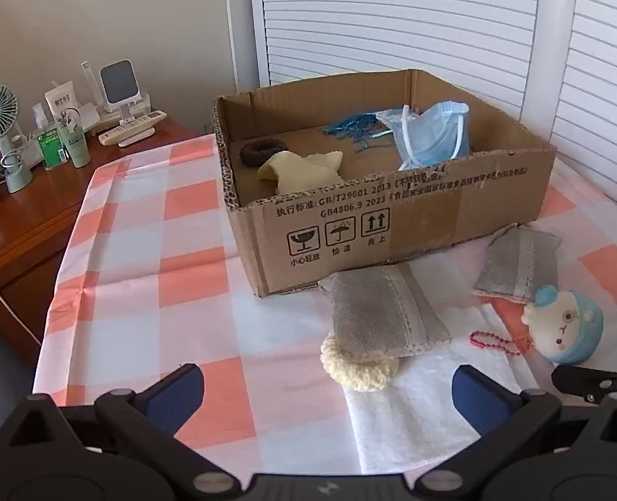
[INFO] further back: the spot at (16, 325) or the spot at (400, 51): spot at (400, 51)
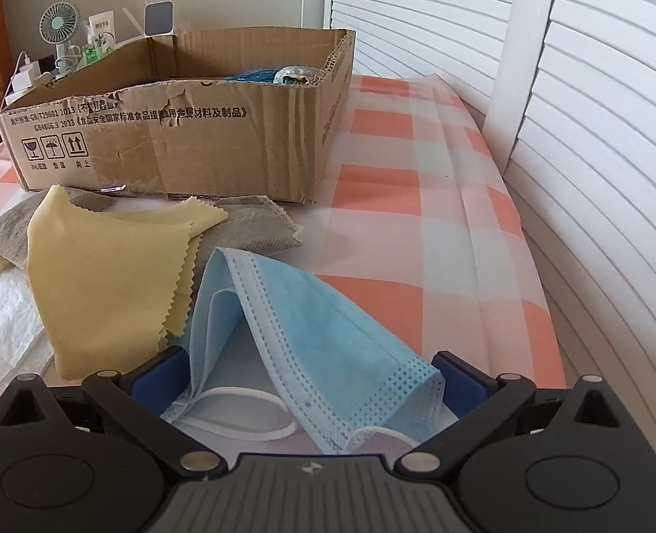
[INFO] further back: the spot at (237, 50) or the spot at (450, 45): spot at (450, 45)
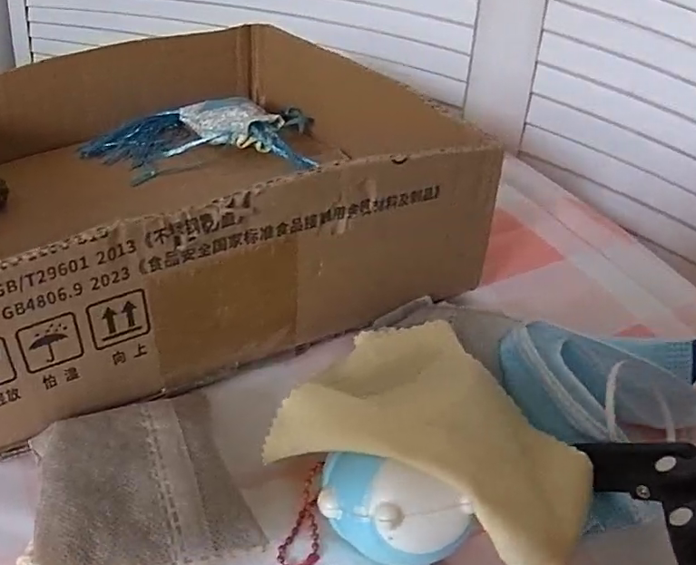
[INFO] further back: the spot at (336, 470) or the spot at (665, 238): spot at (665, 238)
